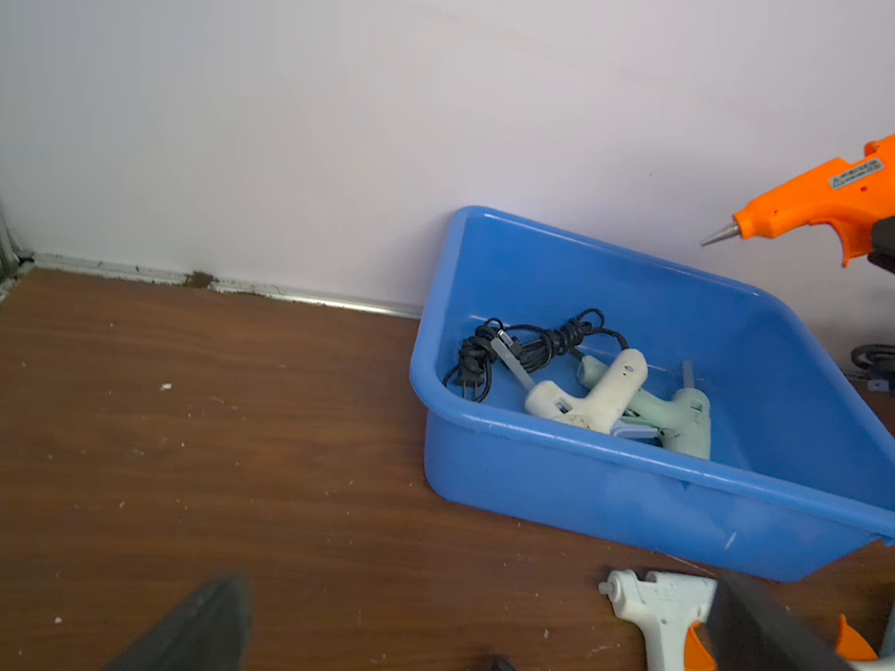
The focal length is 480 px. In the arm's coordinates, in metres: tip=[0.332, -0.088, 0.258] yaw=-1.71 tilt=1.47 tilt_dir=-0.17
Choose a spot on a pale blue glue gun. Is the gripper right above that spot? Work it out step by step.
Pale blue glue gun: at (682, 413)
Where the gripper would land: below the image
Error right in the image ≈ 0.268 m
Error up in the image ≈ 0.297 m
Image right, in the arm's axes = (cos(yaw), sin(yaw)) = (cos(-1.71), sin(-1.71)) = (-0.139, -0.990)
Image up, in the arm's axes = (-sin(yaw), cos(yaw)) = (0.990, -0.139)
Move = error right × image right + error up × image up = 0.268 × (-0.139, -0.990) + 0.297 × (0.990, -0.139) = (0.257, -0.307) m
New position = tip + move = (0.332, -0.088) + (0.257, -0.307) = (0.589, -0.395) m
Length of the move = √(0.257² + (-0.307)²) = 0.400 m
Lined up (within 0.02 m)? 0.400 ≥ 0.02, so no
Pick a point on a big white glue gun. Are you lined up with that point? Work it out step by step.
Big white glue gun: at (667, 602)
Where the gripper would land: below the image
Error right in the image ≈ 0.206 m
Error up in the image ≈ 0.132 m
Image right, in the arm's axes = (cos(yaw), sin(yaw)) = (cos(-1.71), sin(-1.71)) = (-0.139, -0.990)
Image up, in the arm's axes = (-sin(yaw), cos(yaw)) = (0.990, -0.139)
Move = error right × image right + error up × image up = 0.206 × (-0.139, -0.990) + 0.132 × (0.990, -0.139) = (0.102, -0.222) m
New position = tip + move = (0.332, -0.088) + (0.102, -0.222) = (0.434, -0.310) m
Length of the move = √(0.102² + (-0.222)²) = 0.244 m
Lined up (within 0.02 m)? 0.244 ≥ 0.02, so no
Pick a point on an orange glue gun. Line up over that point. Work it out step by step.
Orange glue gun: at (845, 194)
Where the gripper would land: below the image
Error right in the image ≈ 0.234 m
Error up in the image ≈ 0.244 m
Image right, in the arm's axes = (cos(yaw), sin(yaw)) = (cos(-1.71), sin(-1.71)) = (-0.139, -0.990)
Image up, in the arm's axes = (-sin(yaw), cos(yaw)) = (0.990, -0.139)
Move = error right × image right + error up × image up = 0.234 × (-0.139, -0.990) + 0.244 × (0.990, -0.139) = (0.209, -0.266) m
New position = tip + move = (0.332, -0.088) + (0.209, -0.266) = (0.541, -0.354) m
Length of the move = √(0.209² + (-0.266)²) = 0.338 m
Lined up before moving (within 0.02 m)? 0.338 ≥ 0.02, so no
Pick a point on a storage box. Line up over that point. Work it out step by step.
Storage box: at (528, 476)
Where the gripper would land: below the image
Error right in the image ≈ 0.090 m
Error up in the image ≈ 0.177 m
Image right, in the arm's axes = (cos(yaw), sin(yaw)) = (cos(-1.71), sin(-1.71)) = (-0.139, -0.990)
Image up, in the arm's axes = (-sin(yaw), cos(yaw)) = (0.990, -0.139)
Move = error right × image right + error up × image up = 0.090 × (-0.139, -0.990) + 0.177 × (0.990, -0.139) = (0.163, -0.114) m
New position = tip + move = (0.332, -0.088) + (0.163, -0.114) = (0.495, -0.202) m
Length of the move = √(0.163² + (-0.114)²) = 0.199 m
Lined up before moving (within 0.02 m)? 0.199 ≥ 0.02, so no
